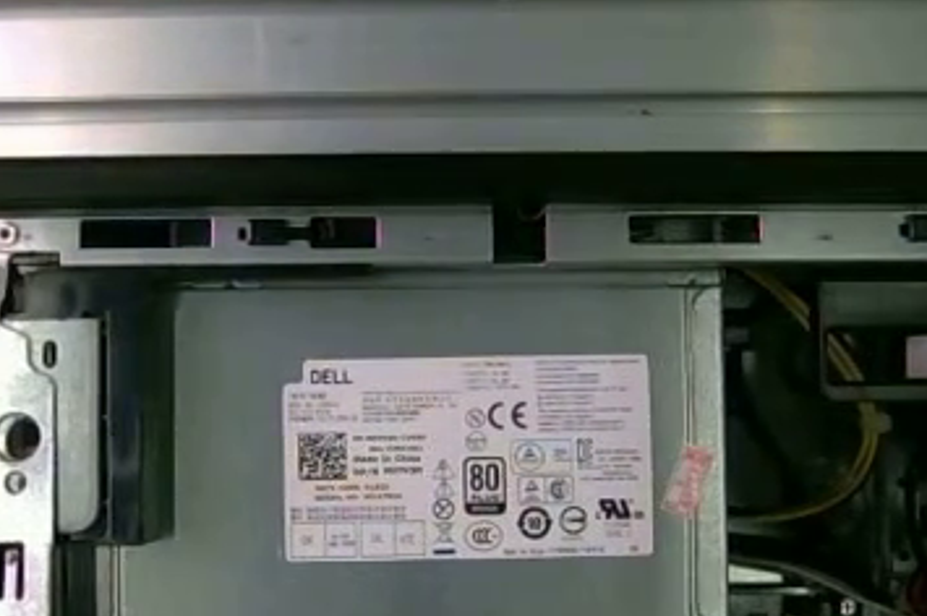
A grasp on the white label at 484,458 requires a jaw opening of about 4 cm.
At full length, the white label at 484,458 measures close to 8 cm.
